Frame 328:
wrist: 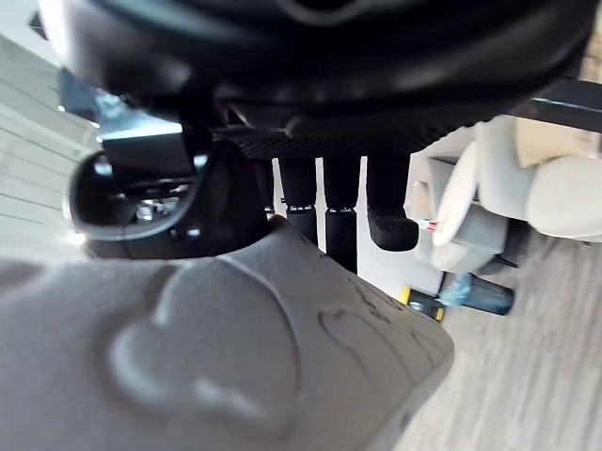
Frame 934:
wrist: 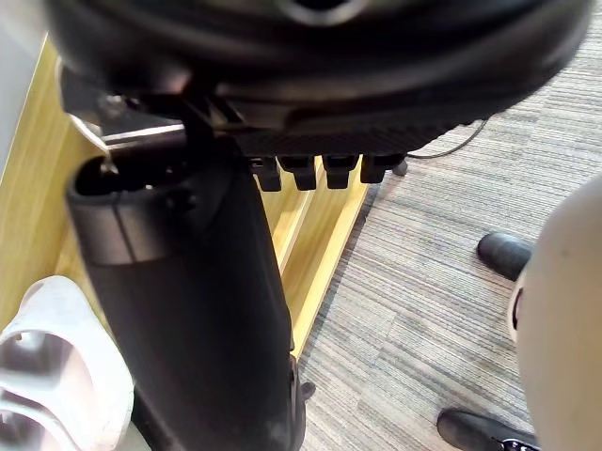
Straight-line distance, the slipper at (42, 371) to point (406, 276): 0.55 metres.
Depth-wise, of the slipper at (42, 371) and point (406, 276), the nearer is the slipper at (42, 371).
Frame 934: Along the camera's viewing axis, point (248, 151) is 0.06 metres out.
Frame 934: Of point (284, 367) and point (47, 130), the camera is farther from point (47, 130).
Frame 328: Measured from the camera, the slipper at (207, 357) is 0.05 metres away.
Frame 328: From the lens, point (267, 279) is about 0.07 metres away.
